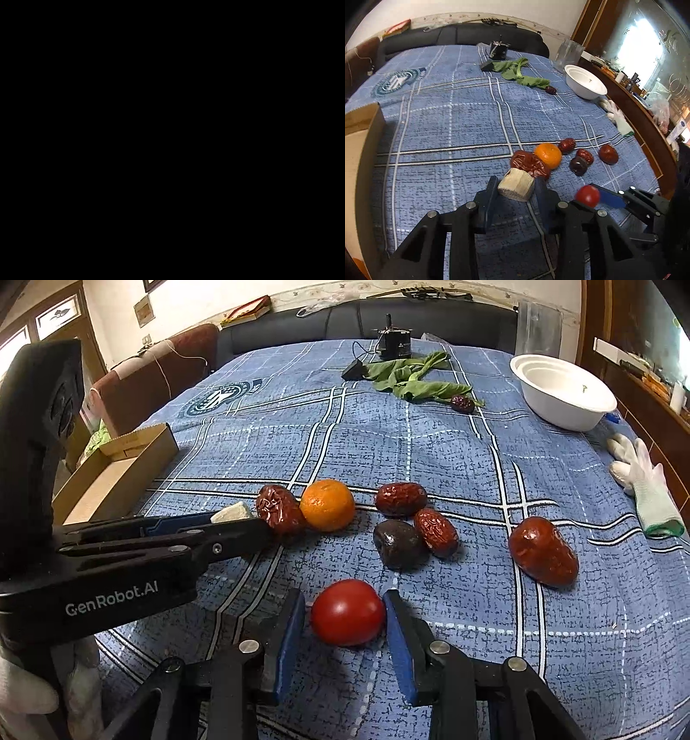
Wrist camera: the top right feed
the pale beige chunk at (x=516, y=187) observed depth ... 0.105m
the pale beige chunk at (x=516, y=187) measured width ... 0.029m
